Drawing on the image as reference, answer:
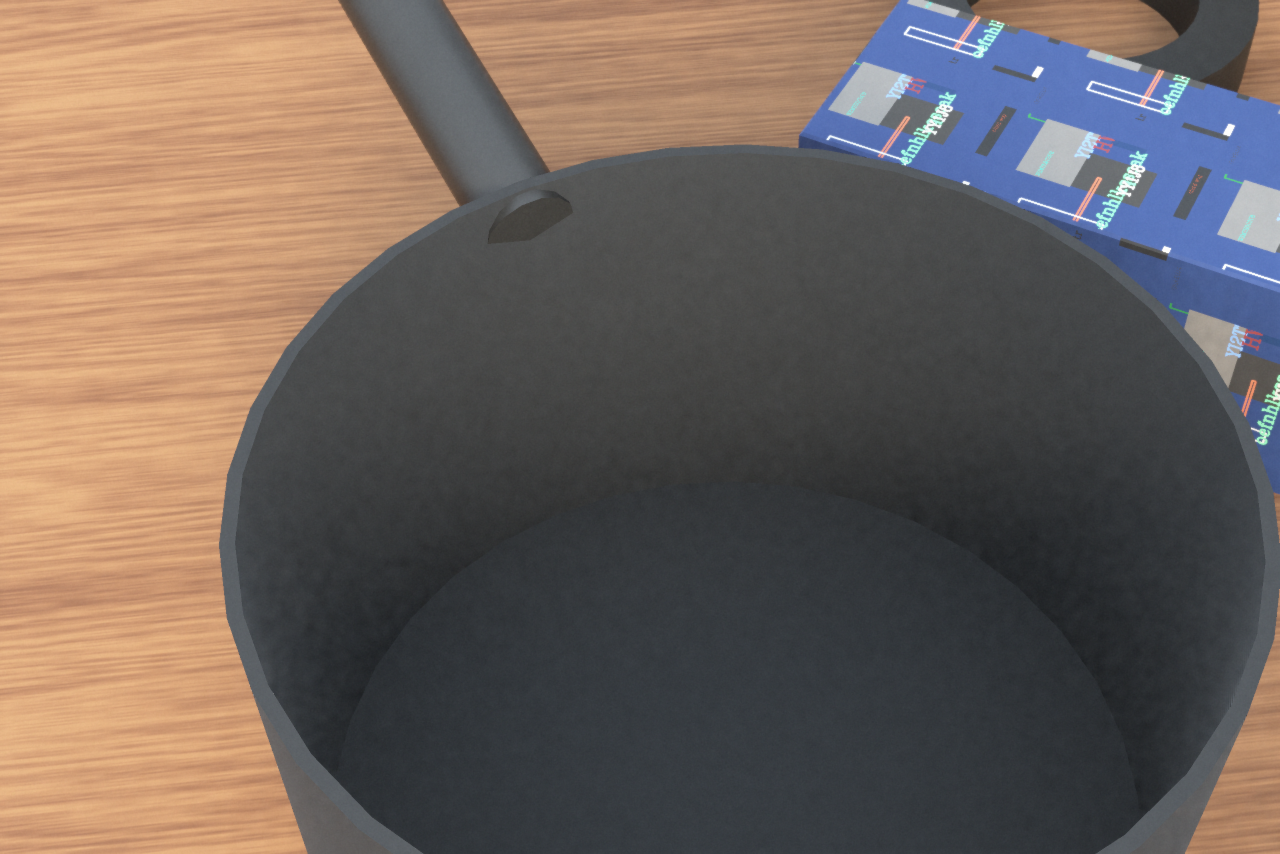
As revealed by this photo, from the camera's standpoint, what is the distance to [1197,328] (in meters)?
0.488

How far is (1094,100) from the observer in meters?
0.516

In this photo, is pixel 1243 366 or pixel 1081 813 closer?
pixel 1081 813

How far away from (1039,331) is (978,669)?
0.091 meters

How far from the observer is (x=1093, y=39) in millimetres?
646

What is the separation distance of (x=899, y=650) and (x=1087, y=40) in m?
0.264

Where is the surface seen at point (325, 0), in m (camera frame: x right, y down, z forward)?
(-0.109, -0.148, 0.668)

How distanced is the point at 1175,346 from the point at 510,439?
0.166 m

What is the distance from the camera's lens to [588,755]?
45.9 cm

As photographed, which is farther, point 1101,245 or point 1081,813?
point 1101,245

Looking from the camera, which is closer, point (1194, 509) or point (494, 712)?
point (1194, 509)

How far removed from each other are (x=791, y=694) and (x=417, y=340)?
4.97 inches

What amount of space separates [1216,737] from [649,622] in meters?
0.182

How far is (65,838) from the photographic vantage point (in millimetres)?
451

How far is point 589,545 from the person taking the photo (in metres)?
0.501

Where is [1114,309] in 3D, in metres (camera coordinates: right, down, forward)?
(0.101, -0.025, 0.409)

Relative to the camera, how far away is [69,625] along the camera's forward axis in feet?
1.612

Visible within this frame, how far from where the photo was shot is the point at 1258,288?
0.470 m

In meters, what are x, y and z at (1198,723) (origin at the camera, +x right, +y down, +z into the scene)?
(0.114, 0.061, 0.395)

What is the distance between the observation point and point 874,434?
48.9cm

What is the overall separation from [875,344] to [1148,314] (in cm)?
8.3

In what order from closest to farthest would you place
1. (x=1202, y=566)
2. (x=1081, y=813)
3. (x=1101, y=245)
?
(x=1202, y=566) → (x=1081, y=813) → (x=1101, y=245)

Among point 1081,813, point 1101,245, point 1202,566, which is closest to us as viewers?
point 1202,566
